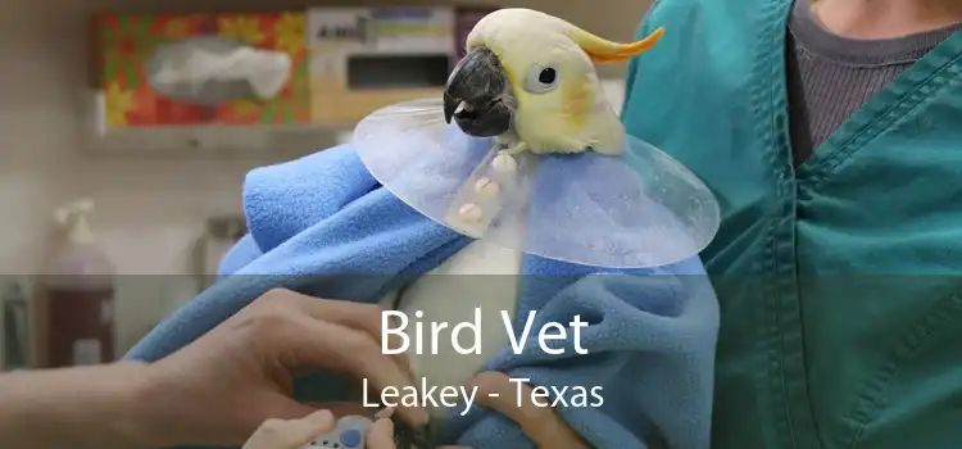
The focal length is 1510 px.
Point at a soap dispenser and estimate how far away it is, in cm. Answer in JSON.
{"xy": [76, 296], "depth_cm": 164.2}
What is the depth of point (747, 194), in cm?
190.3
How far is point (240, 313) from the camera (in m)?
1.619
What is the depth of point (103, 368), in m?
1.608
